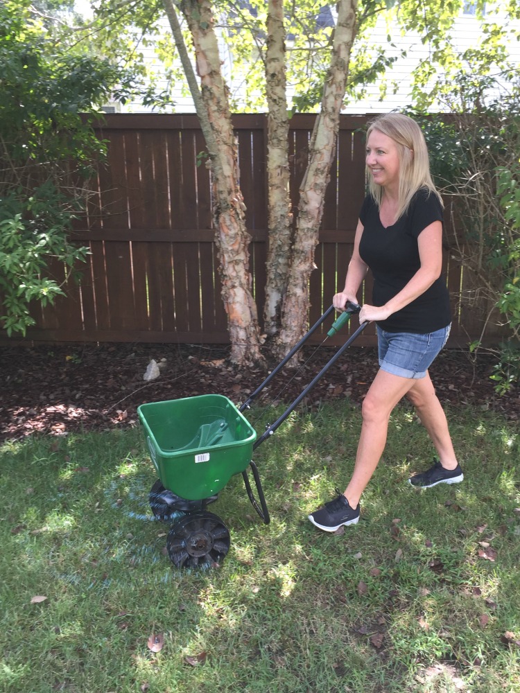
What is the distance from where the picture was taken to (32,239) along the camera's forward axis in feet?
12.9

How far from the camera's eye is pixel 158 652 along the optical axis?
2443 mm

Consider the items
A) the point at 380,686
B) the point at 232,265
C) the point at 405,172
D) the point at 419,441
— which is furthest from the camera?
the point at 232,265

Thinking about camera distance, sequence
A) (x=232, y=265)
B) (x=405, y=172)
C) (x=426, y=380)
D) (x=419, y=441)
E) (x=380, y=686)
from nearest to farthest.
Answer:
1. (x=380, y=686)
2. (x=405, y=172)
3. (x=426, y=380)
4. (x=419, y=441)
5. (x=232, y=265)

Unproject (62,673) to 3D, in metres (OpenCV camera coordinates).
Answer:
(-0.78, 1.29, 2.34)

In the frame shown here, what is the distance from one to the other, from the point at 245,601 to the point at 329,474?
1.20 metres

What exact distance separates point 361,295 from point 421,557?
11.5ft

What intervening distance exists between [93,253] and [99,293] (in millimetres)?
410

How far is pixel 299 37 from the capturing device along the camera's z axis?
24.9 feet

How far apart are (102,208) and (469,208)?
336 centimetres

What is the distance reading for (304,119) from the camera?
18.2 ft

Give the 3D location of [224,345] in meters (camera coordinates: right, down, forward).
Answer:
(-0.37, -0.01, 6.08)

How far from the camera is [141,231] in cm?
582

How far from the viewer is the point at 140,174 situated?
5.78 meters

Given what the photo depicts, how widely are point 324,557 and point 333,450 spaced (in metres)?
1.14

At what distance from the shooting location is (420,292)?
109 inches

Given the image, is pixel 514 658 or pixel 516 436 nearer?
pixel 514 658

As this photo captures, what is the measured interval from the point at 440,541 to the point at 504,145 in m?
2.96

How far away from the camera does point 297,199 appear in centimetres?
573

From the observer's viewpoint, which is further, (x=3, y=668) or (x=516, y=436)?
(x=516, y=436)

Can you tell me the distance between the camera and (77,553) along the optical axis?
9.95 feet

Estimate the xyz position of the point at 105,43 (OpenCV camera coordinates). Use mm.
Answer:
(-1859, -3638, 7125)

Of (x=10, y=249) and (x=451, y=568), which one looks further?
(x=10, y=249)
